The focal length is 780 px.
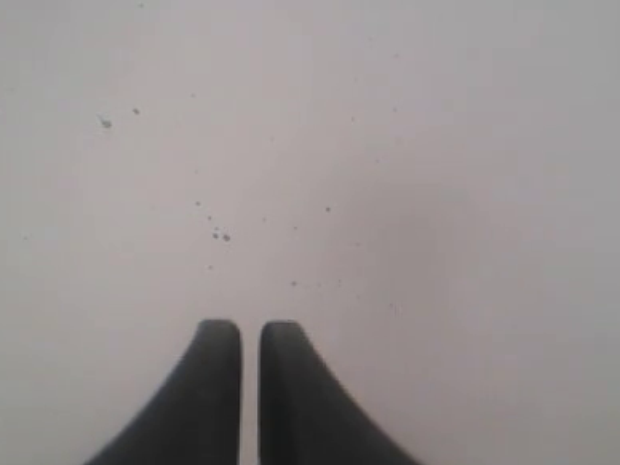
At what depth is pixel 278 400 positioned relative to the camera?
0.296 feet

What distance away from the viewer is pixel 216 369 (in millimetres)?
97

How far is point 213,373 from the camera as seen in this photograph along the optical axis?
95mm

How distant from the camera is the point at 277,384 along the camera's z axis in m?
0.094

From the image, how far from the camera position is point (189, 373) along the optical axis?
94 mm

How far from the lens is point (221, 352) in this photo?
4.09 inches
